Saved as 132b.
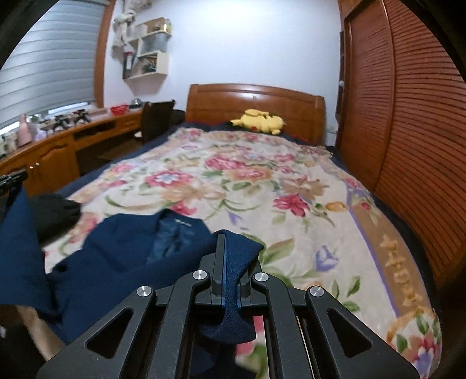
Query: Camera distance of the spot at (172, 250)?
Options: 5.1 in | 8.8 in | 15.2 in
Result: 15.2 in
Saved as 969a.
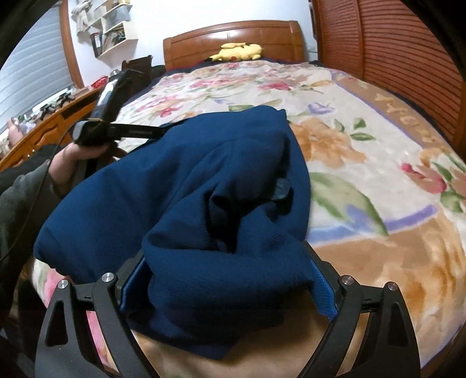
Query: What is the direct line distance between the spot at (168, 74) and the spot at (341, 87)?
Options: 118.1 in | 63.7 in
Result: 63.7 in
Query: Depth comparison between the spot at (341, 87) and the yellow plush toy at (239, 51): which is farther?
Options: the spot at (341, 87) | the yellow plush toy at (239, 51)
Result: the yellow plush toy at (239, 51)
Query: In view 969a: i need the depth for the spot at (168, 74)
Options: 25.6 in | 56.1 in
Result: 56.1 in
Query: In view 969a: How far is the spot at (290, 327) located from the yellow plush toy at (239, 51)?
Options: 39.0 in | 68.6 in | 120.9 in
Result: 68.6 in
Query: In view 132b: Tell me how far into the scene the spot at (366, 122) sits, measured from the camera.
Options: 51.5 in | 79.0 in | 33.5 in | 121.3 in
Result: 33.5 in
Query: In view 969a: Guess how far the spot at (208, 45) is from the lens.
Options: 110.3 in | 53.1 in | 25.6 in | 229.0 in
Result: 53.1 in
